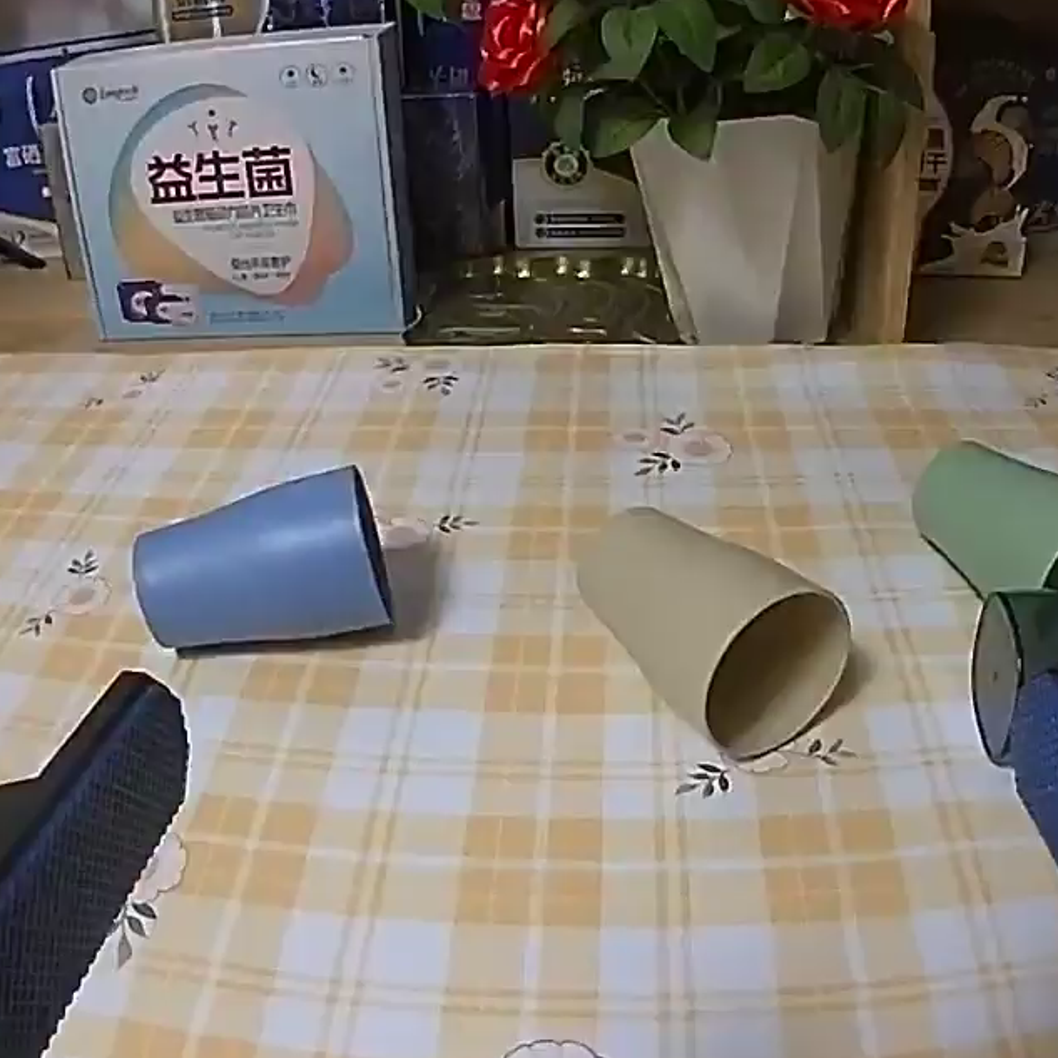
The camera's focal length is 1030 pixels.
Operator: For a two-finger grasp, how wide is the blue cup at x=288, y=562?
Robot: 2.5 inches
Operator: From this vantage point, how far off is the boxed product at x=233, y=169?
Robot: 29.3 inches
